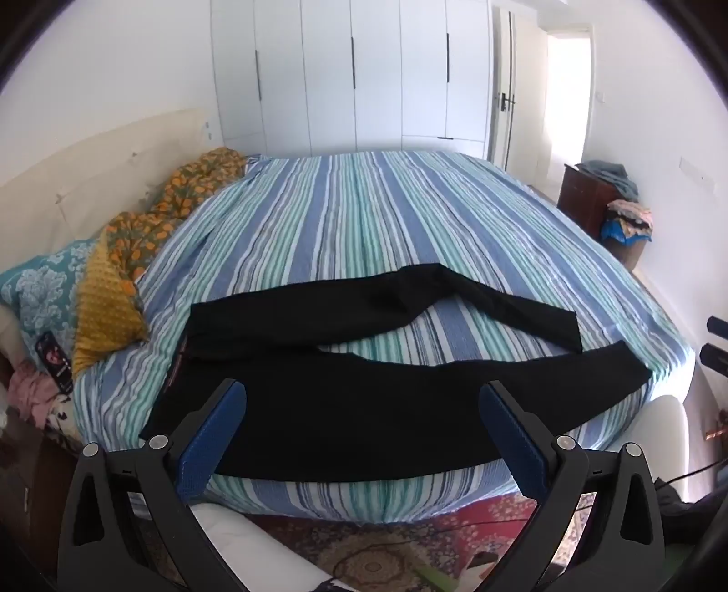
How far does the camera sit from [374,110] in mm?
1954

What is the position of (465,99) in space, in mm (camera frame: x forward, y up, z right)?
(1849, 1748, 892)

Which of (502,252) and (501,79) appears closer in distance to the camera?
(502,252)

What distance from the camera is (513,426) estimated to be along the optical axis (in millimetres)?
78

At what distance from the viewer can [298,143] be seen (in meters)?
2.114

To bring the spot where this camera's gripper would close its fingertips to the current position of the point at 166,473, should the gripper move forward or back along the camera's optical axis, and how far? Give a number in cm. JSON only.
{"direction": "back", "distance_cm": 7.9}

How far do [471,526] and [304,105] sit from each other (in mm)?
2751

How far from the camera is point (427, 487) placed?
12.23 inches

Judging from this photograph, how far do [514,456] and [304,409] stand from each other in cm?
35.5

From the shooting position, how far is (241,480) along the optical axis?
30.8 cm

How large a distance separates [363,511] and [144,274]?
2.464 feet

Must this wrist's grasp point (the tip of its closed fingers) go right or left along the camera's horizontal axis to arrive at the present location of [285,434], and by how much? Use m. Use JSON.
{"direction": "left", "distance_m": 0.108}

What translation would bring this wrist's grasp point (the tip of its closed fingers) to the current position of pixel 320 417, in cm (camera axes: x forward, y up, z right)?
(24.4, -13.1, -6.1)

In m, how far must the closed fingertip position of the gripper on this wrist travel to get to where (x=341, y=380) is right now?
0.312

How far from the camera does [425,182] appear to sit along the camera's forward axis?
1.137 m

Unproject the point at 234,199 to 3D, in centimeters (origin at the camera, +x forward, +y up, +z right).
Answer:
(99.9, 41.4, -51.9)

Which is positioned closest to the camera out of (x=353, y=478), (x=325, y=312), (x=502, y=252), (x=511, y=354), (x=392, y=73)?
(x=353, y=478)

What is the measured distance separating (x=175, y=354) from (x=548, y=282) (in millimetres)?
879

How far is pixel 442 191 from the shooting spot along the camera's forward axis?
1049 millimetres

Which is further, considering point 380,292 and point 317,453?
point 380,292

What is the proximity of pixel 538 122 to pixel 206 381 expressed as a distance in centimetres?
346.2

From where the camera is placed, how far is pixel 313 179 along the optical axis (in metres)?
1.223

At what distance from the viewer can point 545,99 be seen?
1924mm

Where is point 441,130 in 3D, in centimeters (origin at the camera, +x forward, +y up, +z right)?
(206.5, 149.9, 68.8)

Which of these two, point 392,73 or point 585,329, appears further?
point 392,73

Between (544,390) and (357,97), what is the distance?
7.817 feet

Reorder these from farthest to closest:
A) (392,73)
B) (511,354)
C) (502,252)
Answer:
(392,73)
(502,252)
(511,354)
